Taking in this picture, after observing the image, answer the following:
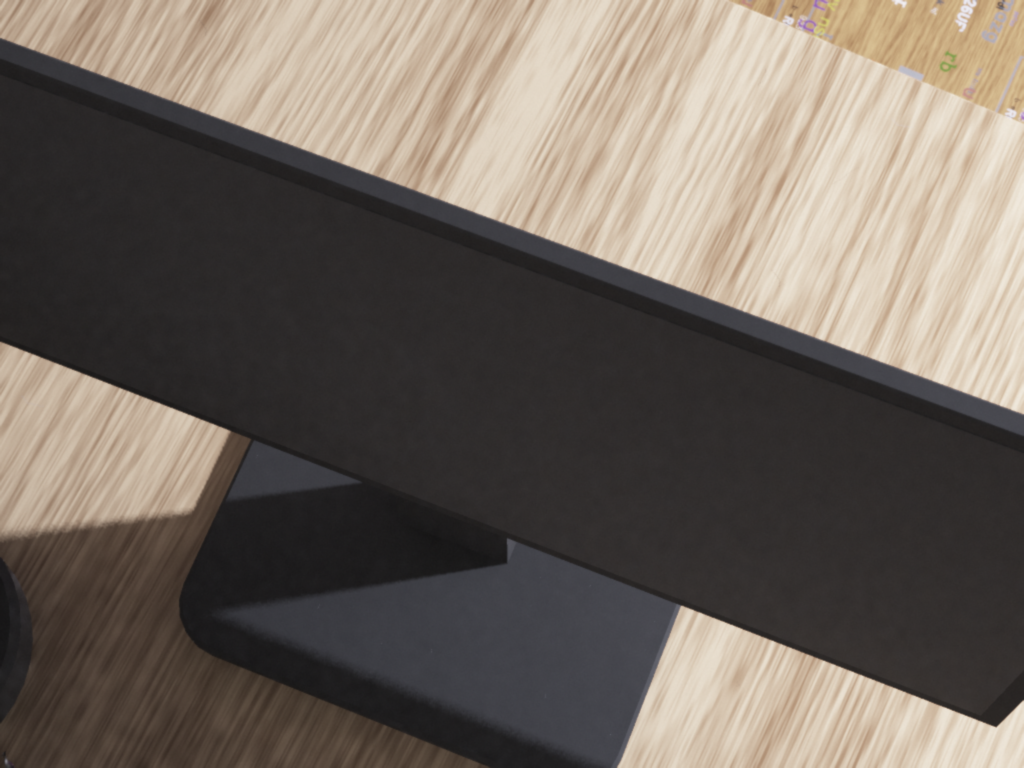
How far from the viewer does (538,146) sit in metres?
1.136

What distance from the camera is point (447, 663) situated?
1.034 metres

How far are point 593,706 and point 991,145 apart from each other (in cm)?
35.6

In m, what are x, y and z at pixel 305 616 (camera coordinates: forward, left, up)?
(1.041, 0.096, -0.108)

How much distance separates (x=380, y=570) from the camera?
3.442 feet

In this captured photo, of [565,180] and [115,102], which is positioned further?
[565,180]

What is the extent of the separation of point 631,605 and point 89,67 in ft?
1.302

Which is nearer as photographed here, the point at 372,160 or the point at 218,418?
the point at 218,418

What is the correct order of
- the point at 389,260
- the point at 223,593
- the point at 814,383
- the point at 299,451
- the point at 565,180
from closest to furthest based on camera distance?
the point at 814,383 < the point at 389,260 < the point at 299,451 < the point at 223,593 < the point at 565,180

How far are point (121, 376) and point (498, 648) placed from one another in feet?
0.706

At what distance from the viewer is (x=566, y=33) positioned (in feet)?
3.801

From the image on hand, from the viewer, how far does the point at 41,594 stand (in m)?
1.056

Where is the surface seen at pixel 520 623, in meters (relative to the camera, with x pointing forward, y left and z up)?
(1.040, -0.004, -0.111)

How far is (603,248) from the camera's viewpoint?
111.7 cm

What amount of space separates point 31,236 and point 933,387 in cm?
36.3

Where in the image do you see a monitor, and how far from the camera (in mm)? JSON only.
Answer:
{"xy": [494, 439], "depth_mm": 852}

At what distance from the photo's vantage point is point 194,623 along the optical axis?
1.040 m

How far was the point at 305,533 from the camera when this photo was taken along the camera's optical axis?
41.55 inches
